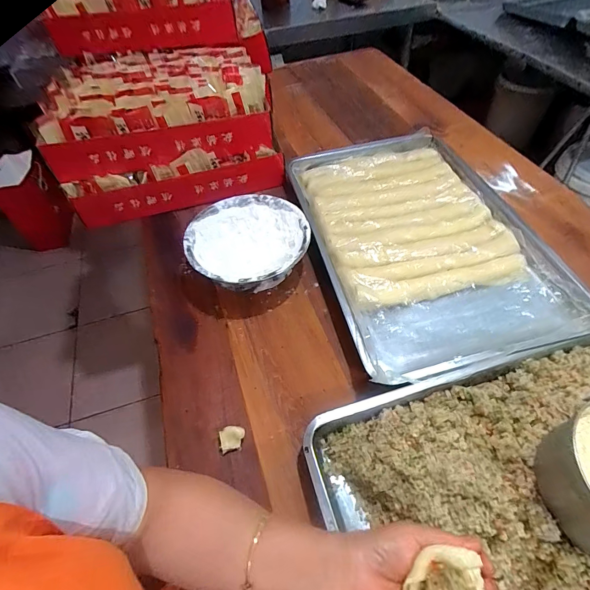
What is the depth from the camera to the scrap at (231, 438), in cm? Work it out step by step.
Edges: (231, 425), (231, 451)
Real size across the view ~ 3.6 cm
Apparent size = 451 - 425 = 26 px
Focal length ~ 350 px
Depth = focal length * real size / apparent size = 350 * 3.6 / 26 = 48.5 cm
